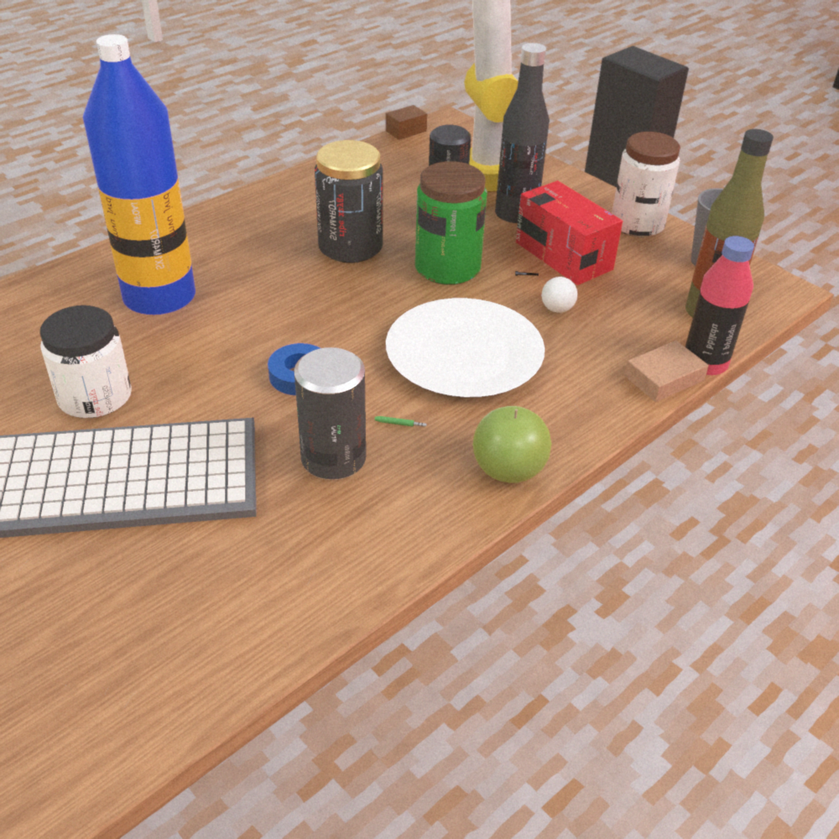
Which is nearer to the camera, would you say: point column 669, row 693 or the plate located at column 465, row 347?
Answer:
the plate located at column 465, row 347
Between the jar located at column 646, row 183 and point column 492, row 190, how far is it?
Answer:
~0.8 feet
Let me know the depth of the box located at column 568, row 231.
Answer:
~4.0 feet
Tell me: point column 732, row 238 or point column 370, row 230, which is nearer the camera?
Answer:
point column 732, row 238
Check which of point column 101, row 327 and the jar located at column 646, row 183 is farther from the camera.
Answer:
the jar located at column 646, row 183
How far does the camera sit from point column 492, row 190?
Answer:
~4.6 feet
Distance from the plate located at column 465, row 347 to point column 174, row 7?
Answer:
~11.6 feet
